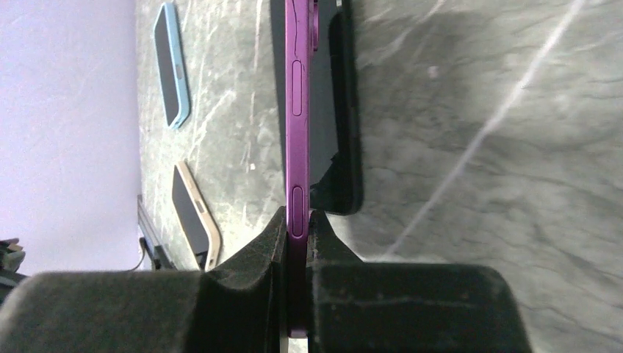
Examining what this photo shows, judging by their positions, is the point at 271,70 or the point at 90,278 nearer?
the point at 90,278

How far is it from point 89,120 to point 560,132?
2.489ft

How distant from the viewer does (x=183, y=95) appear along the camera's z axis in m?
0.385

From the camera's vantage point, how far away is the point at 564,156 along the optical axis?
4.03 inches

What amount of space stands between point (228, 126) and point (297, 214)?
22.5 cm

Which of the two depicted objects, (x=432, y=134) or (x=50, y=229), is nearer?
(x=432, y=134)

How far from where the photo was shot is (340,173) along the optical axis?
0.587 feet

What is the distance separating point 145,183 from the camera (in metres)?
0.666

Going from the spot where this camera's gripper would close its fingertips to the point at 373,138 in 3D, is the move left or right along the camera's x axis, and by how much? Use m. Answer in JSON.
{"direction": "right", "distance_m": 0.035}

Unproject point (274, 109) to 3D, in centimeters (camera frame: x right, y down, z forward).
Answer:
(-3.2, -4.9, 23.8)

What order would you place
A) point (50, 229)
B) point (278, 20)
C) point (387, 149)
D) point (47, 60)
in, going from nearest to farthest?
point (387, 149)
point (278, 20)
point (47, 60)
point (50, 229)

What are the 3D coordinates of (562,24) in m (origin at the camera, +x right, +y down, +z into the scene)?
(0.078, -0.048, 0.100)

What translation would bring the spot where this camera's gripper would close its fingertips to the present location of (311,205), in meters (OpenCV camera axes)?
(0.002, 0.001, 0.054)

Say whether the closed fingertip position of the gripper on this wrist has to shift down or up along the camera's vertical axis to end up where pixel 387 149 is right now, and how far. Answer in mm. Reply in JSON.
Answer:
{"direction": "up", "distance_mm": 31}

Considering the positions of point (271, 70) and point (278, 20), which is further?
point (271, 70)

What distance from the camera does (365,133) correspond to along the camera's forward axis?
0.169 m

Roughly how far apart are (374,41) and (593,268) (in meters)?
0.127

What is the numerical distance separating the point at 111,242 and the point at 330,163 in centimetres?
74.8

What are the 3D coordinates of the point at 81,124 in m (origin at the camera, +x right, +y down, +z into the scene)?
(-0.467, -0.100, 0.626)

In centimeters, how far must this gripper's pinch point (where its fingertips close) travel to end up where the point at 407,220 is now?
4.9

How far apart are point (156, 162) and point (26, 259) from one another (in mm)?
367

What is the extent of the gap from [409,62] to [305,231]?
0.300 ft

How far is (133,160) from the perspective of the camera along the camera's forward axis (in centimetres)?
70.4

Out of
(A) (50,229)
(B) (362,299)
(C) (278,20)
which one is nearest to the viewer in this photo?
(B) (362,299)

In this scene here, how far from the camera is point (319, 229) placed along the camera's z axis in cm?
11.2

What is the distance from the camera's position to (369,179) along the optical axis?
6.65 inches

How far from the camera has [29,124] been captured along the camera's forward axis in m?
0.580
